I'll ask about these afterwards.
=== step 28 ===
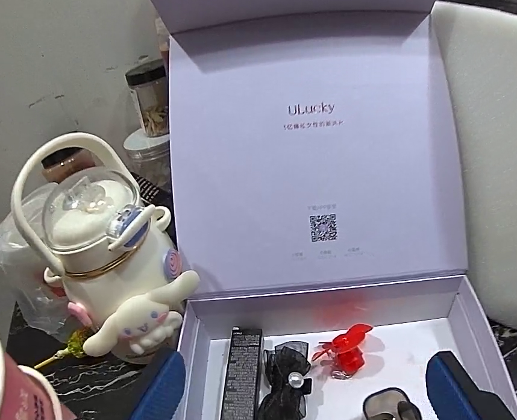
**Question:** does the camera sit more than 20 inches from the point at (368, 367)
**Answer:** no

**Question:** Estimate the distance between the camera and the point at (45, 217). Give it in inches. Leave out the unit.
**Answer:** 9.0

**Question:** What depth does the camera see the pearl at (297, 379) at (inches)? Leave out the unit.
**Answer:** 9.1

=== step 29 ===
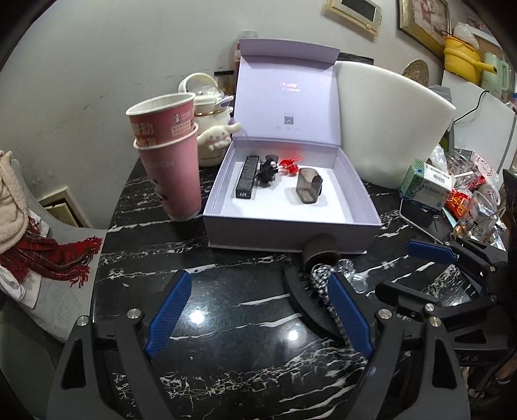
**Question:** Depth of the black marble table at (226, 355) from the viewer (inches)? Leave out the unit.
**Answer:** 6.5

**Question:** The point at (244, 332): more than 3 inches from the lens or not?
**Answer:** yes

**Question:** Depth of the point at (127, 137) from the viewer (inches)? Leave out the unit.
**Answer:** 20.2

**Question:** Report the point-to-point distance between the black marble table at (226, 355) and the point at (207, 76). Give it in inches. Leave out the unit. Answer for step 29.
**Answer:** 18.1

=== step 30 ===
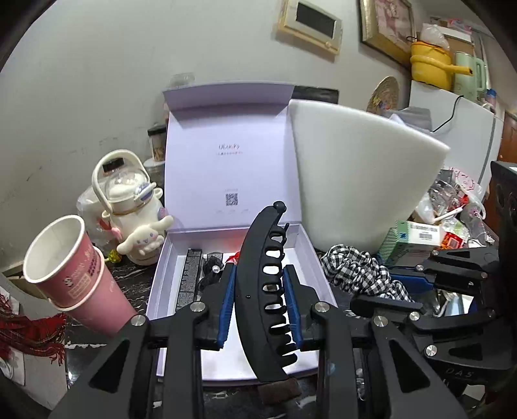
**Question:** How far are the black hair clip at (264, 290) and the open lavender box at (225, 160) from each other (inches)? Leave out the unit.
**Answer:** 9.8

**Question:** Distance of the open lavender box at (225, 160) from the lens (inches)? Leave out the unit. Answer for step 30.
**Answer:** 12.3

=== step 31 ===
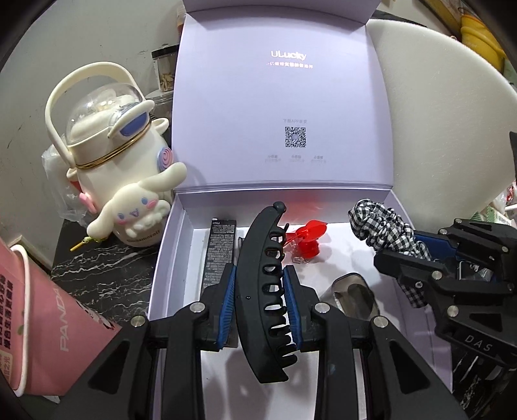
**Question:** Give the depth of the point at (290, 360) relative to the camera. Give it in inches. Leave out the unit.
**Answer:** 3.5

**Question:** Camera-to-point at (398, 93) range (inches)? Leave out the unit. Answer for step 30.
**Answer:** 18.8

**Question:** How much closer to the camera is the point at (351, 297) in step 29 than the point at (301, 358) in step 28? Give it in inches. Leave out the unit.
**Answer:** 6.2

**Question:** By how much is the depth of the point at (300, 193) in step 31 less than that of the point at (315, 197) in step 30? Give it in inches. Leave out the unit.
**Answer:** 5.6

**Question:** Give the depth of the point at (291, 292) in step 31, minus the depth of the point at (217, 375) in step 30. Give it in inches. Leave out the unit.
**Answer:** -3.4

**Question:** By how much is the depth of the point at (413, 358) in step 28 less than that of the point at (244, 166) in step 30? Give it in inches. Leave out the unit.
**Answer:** 2.1

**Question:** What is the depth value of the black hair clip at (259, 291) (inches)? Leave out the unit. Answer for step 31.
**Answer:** 4.2

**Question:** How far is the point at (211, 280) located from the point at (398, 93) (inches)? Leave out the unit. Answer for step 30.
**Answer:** 32.4

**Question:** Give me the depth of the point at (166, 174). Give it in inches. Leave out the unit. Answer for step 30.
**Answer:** 11.8

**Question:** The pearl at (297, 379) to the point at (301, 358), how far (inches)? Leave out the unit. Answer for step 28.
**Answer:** 0.6

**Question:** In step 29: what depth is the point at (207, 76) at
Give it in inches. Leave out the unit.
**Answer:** 12.5

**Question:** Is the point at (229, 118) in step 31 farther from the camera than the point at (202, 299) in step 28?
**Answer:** no

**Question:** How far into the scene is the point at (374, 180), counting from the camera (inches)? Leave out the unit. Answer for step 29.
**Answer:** 14.7

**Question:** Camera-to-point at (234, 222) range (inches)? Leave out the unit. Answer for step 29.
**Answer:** 8.9

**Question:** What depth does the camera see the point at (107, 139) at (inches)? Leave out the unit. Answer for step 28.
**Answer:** 17.8

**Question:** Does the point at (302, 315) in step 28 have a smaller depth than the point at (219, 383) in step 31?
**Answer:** no

